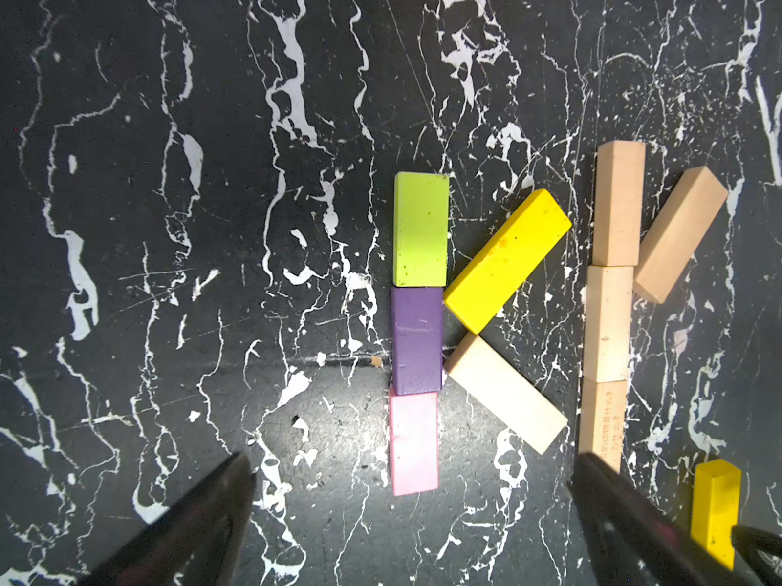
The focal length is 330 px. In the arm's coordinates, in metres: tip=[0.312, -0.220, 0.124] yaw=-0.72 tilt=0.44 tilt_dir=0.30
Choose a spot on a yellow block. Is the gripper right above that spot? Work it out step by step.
Yellow block: at (497, 271)
Going straight down, the gripper lands at: (374, 356)
Gap right in the picture ~ 0.074 m
Gap up in the picture ~ 0.049 m
Picture right, in the arm's axes = (cos(yaw), sin(yaw)) = (cos(-0.72), sin(-0.72)) = (0.752, -0.659)
Picture up, in the arm's axes = (-sin(yaw), cos(yaw)) = (0.659, 0.752)
Move = gap right * picture right + gap up * picture up = 0.074 * (0.752, -0.659) + 0.049 * (0.659, 0.752) = (0.088, -0.012) m
Goal = tip + move = (0.312, -0.220) + (0.088, -0.012) = (0.400, -0.232) m
Length of the move = sqrt(0.088**2 + (-0.012)**2) = 0.089 m
Lined up (within 0.02 m)? 0.089 >= 0.02, so no
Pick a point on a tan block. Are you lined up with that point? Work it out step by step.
Tan block: at (699, 196)
Going straight down, the gripper lands at: (374, 356)
Gap right in the picture ~ 0.223 m
Gap up in the picture ~ 0.095 m
Picture right, in the arm's axes = (cos(yaw), sin(yaw)) = (cos(-0.72), sin(-0.72)) = (0.752, -0.659)
Picture up, in the arm's axes = (-sin(yaw), cos(yaw)) = (0.659, 0.752)
Move = gap right * picture right + gap up * picture up = 0.223 * (0.752, -0.659) + 0.095 * (0.659, 0.752) = (0.230, -0.076) m
Goal = tip + move = (0.312, -0.220) + (0.230, -0.076) = (0.542, -0.296) m
Length of the move = sqrt(0.230**2 + (-0.076)**2) = 0.242 m
Lined up (within 0.02 m)? 0.242 >= 0.02, so no
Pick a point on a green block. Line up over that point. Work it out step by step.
Green block: at (422, 190)
Going straight down, the gripper lands at: (374, 356)
Gap right in the picture ~ 0.027 m
Gap up in the picture ~ 0.093 m
Picture right, in the arm's axes = (cos(yaw), sin(yaw)) = (cos(-0.72), sin(-0.72)) = (0.752, -0.659)
Picture up, in the arm's axes = (-sin(yaw), cos(yaw)) = (0.659, 0.752)
Move = gap right * picture right + gap up * picture up = 0.027 * (0.752, -0.659) + 0.093 * (0.659, 0.752) = (0.082, 0.052) m
Goal = tip + move = (0.312, -0.220) + (0.082, 0.052) = (0.394, -0.168) m
Length of the move = sqrt(0.082**2 + 0.052**2) = 0.097 m
Lined up before the move (within 0.02 m)? 0.097 >= 0.02, so no
